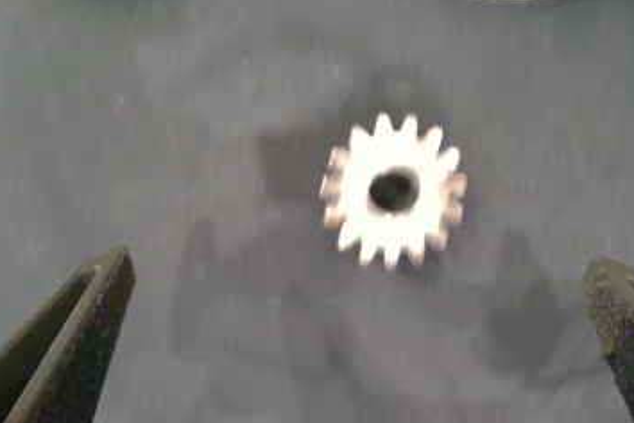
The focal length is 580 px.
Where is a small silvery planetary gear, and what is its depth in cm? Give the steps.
Location: (391, 194)
Opposite edges: (324, 177), (461, 204)
Size in the image = √((461 - 324)² + (204 - 177)²) = 140 px
True size ≈ 4.2 cm
Distance from the camera = focal length × true size / size in the image = 580 × 4.2 / 140 = 17.4 cm
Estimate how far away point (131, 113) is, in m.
0.188
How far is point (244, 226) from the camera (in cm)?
19.7
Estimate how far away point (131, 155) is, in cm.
19.1
